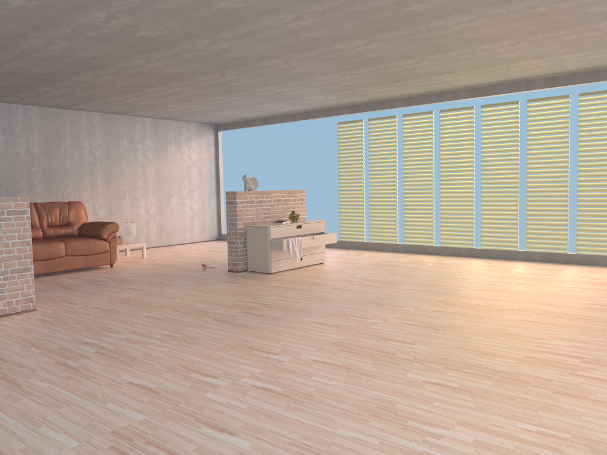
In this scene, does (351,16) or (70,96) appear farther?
(70,96)

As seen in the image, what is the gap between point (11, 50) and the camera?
5077 mm

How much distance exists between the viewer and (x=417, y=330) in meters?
3.92

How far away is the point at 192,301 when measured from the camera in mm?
5130

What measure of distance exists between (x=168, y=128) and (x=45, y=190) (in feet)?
8.86

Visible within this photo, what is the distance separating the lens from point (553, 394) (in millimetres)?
2667

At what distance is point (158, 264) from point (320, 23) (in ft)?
15.2

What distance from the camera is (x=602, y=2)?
4091 millimetres

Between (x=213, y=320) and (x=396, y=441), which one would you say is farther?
(x=213, y=320)

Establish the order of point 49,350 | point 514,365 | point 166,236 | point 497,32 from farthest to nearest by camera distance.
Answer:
point 166,236, point 497,32, point 49,350, point 514,365

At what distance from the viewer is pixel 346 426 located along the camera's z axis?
237cm

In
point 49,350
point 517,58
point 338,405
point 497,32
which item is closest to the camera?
point 338,405

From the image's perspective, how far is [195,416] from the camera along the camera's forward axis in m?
2.51

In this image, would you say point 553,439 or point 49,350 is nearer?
point 553,439

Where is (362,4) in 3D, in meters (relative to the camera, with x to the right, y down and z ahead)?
(0.45, -1.71, 4.03)

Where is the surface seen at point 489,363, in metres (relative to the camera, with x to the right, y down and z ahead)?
(1.12, 0.82, 3.16)

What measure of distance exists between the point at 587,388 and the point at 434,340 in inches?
42.5

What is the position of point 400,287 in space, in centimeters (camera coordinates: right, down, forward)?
(103, 64, 559)

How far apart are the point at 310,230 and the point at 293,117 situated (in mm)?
3339

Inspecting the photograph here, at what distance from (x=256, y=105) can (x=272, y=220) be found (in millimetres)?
2448

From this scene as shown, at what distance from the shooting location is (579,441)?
7.15 feet

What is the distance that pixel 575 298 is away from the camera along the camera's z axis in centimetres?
486

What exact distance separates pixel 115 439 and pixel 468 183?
6.58 m
